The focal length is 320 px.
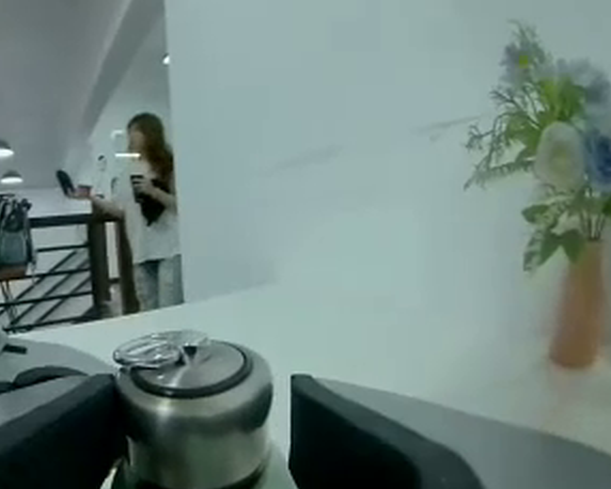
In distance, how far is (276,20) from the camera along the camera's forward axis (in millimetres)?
702

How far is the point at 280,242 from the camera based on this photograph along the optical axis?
80.6cm

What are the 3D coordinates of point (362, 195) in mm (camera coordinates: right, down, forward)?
(107, -90, 621)

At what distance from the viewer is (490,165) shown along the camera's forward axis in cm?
31.3

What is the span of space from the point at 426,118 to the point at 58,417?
57.0 centimetres

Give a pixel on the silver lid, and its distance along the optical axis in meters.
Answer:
(191,421), 0.087 meters

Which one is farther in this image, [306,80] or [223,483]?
[306,80]

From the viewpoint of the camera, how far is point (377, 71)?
552 mm

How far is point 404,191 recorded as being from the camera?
557 millimetres

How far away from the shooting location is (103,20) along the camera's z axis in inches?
69.89

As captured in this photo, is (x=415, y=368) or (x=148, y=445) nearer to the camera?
(x=148, y=445)

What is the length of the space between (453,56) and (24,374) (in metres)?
0.606

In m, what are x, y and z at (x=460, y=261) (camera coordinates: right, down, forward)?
(0.235, 0.027, 0.502)

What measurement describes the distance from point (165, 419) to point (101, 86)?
316.6cm

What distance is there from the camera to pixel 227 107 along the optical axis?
90.6 centimetres

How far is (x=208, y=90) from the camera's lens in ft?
3.217

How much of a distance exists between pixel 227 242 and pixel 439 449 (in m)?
0.962

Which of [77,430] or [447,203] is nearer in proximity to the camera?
[77,430]
